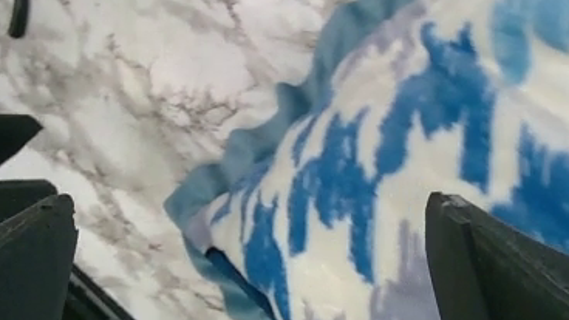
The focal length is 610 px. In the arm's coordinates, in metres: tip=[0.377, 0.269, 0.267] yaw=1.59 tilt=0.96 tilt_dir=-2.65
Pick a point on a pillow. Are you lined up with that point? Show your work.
Pillow: at (566, 79)
Spot straight below the gripper: (449, 157)
Error right in the picture ≈ 0.049 m
Error up in the picture ≈ 0.034 m
Picture right, in the arm's axes = (cos(yaw), sin(yaw)) = (cos(1.59), sin(1.59)) = (-0.019, 1.000)
Picture up, in the arm's axes = (-sin(yaw), cos(yaw)) = (-1.000, -0.019)
Move = error right × picture right + error up × picture up = 0.049 × (-0.019, 1.000) + 0.034 × (-1.000, -0.019) = (-0.035, 0.048) m
Target = tip + move = (0.377, 0.269) + (-0.035, 0.048) = (0.342, 0.317) m
Length of the move = √((-0.035)² + 0.048²) = 0.059 m
Lined up (within 0.02 m)? 0.059 ≥ 0.02, so no
